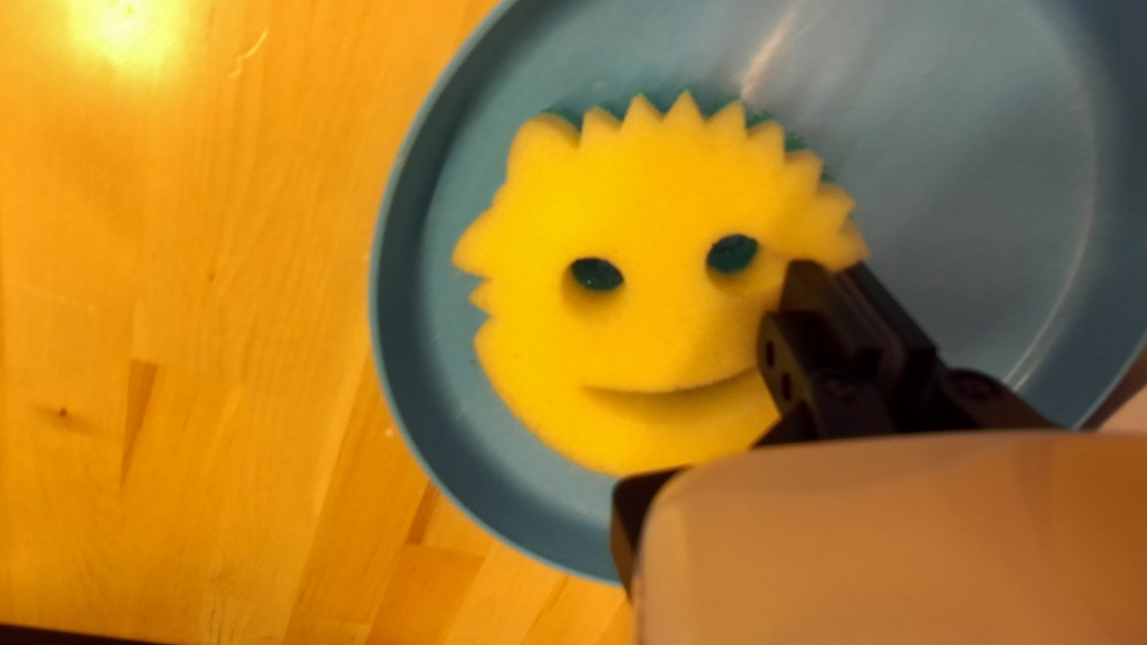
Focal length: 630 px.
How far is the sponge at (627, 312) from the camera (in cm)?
15.9
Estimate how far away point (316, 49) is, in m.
0.17
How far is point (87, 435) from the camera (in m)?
0.22
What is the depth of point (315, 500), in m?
0.24
